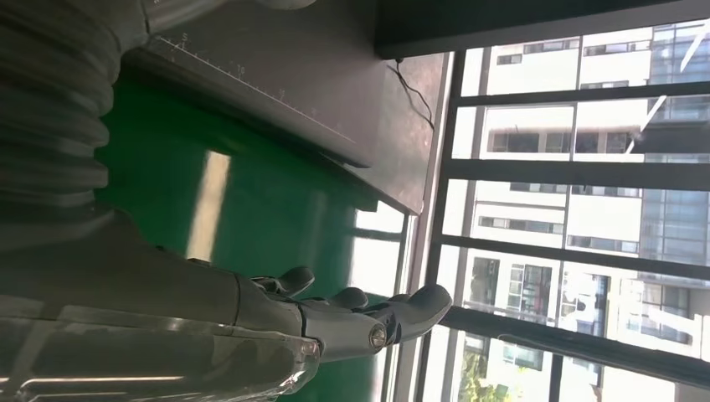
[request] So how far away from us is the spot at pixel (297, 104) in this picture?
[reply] I'd say 32.7 cm.
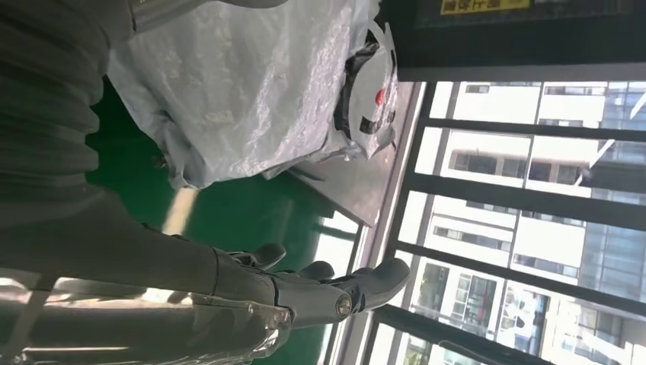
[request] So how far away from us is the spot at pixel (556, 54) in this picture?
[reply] I'd say 30.1 cm.
